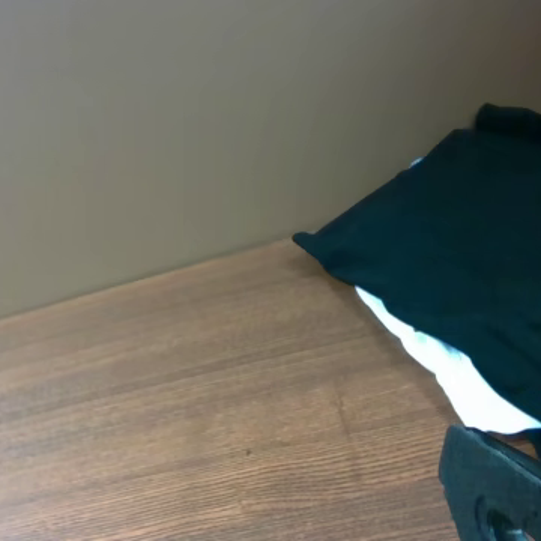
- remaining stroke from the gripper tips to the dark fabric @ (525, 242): 11.5 inches.
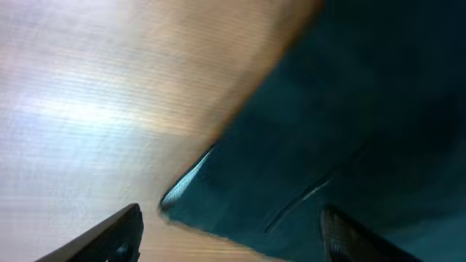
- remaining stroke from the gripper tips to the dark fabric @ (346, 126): 3.1 inches.
